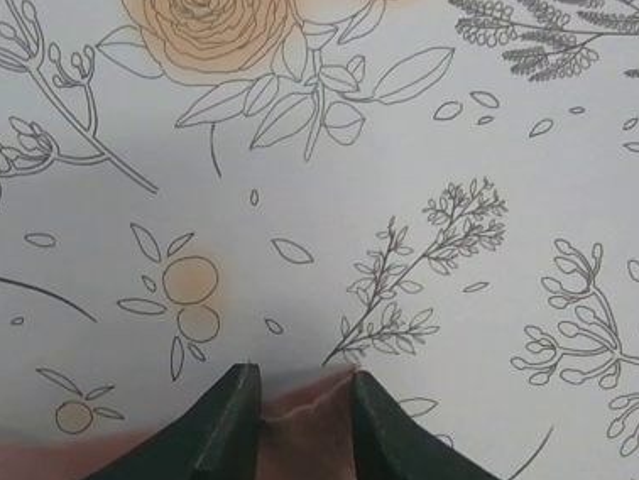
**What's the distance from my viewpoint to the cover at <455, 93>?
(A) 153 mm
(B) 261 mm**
(A) 153 mm

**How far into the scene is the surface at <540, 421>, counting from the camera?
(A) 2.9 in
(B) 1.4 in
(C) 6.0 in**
(C) 6.0 in

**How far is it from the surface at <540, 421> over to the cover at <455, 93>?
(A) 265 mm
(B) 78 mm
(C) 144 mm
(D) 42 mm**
(B) 78 mm

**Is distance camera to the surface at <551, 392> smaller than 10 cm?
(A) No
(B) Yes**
(A) No

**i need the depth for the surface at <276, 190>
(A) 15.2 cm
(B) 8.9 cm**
(A) 15.2 cm

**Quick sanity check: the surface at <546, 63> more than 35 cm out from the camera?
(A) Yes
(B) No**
(B) No

